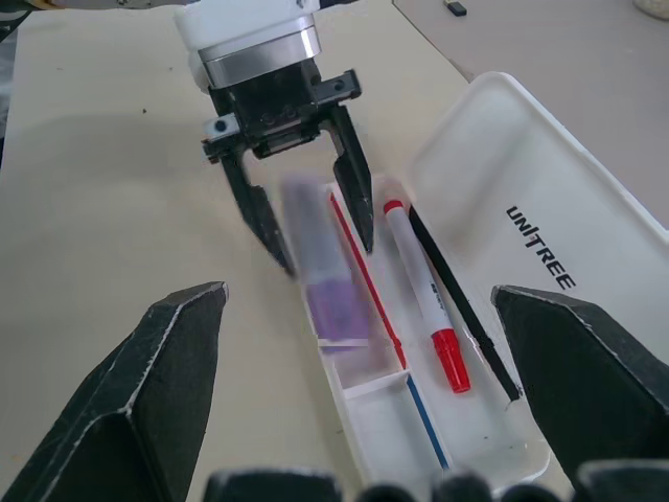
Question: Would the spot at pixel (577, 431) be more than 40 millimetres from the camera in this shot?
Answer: yes

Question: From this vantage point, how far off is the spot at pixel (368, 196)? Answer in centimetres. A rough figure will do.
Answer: 23 centimetres

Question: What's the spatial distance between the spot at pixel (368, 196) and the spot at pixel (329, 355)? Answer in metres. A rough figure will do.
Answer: 0.09 metres

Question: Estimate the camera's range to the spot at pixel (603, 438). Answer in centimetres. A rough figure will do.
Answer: 7 centimetres

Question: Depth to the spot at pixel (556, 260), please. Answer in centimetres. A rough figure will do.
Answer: 20 centimetres

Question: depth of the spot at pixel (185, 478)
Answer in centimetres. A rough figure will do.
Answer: 7 centimetres

